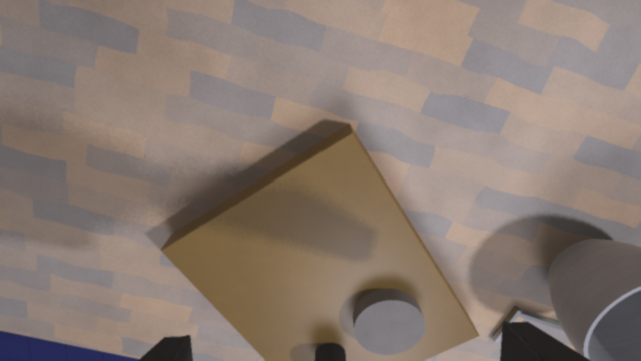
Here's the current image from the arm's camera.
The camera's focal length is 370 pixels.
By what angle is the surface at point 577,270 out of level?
Around 77°
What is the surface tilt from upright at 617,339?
Around 12°
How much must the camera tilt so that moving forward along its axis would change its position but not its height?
Around 68°
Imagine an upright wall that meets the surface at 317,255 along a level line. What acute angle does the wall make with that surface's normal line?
Around 0°
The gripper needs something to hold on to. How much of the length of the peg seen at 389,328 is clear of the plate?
Around 0.8cm
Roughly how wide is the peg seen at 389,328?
Around 3.4cm
